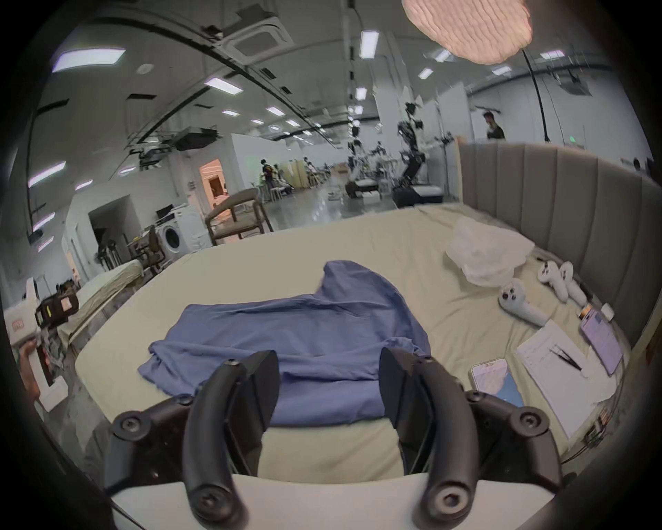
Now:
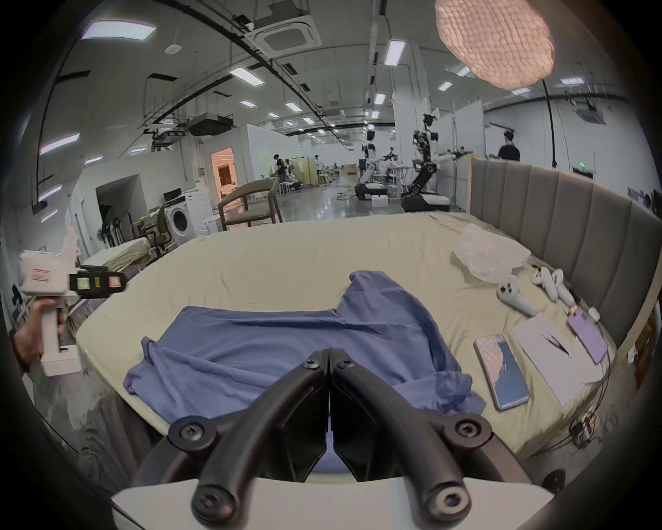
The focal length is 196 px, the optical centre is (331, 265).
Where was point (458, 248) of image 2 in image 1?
[451, 247]
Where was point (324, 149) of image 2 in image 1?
[313, 150]
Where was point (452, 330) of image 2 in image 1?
[444, 354]
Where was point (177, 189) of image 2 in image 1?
[169, 205]
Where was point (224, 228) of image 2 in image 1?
[214, 242]
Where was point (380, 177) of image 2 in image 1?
[370, 172]
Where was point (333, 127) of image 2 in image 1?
[319, 127]
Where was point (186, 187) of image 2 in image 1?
[177, 203]
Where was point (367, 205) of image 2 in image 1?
[359, 203]
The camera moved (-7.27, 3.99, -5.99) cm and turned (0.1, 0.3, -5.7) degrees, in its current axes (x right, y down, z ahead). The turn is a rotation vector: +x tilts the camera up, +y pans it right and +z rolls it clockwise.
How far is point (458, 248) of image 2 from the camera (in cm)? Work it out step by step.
Match in image 1: (451, 247)
Lens distortion: too large to triangulate
Estimated depth: about 54.3 cm
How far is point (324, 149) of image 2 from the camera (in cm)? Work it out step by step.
Match in image 1: (313, 150)
Lens distortion: too large to triangulate
Estimated depth: about 687.9 cm
